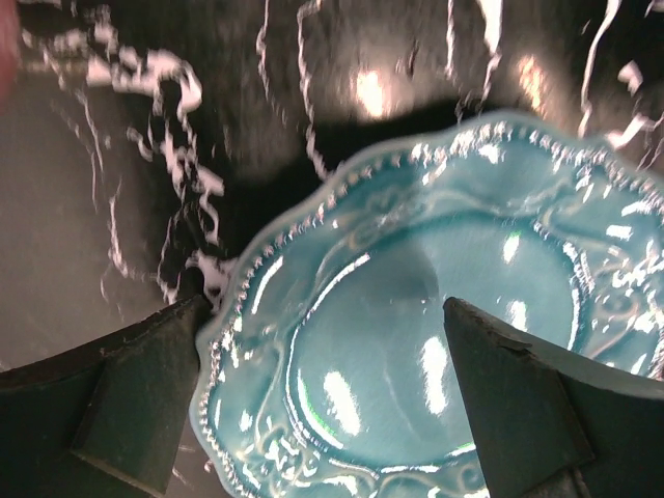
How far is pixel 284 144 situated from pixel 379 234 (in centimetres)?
4.4

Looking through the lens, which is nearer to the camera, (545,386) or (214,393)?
(545,386)

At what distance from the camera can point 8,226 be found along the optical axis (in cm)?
12.8

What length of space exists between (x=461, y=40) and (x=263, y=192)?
3.21 inches

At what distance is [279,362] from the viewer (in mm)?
153

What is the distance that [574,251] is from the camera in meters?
0.159

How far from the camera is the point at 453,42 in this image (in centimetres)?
12.9

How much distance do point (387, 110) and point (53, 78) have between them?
0.100 m

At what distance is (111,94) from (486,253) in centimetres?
13.7

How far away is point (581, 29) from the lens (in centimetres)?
13.5

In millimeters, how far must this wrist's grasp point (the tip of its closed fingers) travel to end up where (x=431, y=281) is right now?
41

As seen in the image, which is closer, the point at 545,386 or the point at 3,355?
the point at 545,386

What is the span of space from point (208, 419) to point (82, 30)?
0.427 feet

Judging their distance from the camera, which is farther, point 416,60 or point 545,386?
point 416,60

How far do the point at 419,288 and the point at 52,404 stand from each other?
0.122 m

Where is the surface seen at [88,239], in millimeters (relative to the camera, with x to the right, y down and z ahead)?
(-82, -5, 134)

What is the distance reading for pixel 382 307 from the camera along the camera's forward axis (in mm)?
157

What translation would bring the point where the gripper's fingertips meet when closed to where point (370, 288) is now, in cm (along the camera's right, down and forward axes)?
(1.6, -0.6, 0.3)

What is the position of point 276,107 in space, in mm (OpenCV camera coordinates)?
(-18, -46, 128)

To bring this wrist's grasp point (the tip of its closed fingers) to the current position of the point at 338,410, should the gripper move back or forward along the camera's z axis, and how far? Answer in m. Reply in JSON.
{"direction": "forward", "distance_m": 0.024}

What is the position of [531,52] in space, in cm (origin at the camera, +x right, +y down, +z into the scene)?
(6.7, -6.8, 13.5)

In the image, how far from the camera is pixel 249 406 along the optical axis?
0.153m

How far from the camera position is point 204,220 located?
0.457 feet

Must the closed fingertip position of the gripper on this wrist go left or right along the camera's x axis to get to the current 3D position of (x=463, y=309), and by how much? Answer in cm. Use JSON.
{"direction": "right", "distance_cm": 4.4}

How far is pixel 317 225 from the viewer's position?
0.439 ft

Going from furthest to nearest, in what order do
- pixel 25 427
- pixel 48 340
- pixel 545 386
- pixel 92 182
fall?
pixel 48 340
pixel 92 182
pixel 545 386
pixel 25 427

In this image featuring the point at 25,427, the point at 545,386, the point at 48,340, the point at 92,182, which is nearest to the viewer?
the point at 25,427
